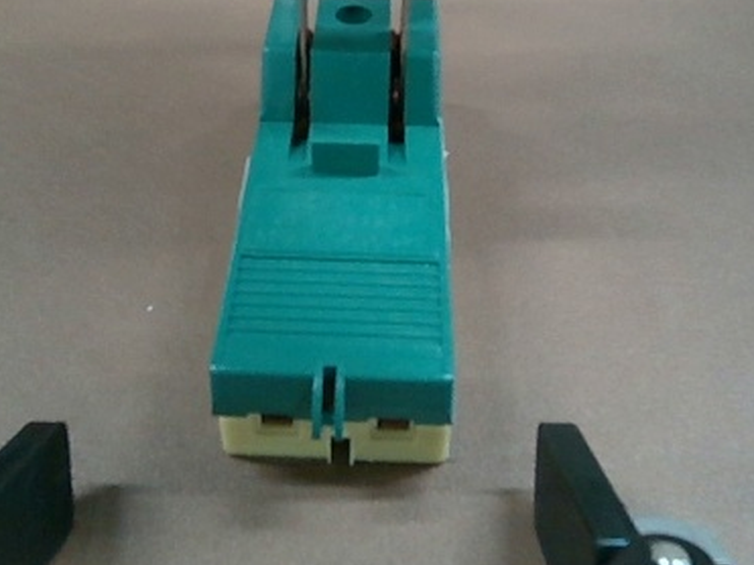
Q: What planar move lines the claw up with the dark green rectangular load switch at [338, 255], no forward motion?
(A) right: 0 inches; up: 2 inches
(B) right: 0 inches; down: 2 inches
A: A
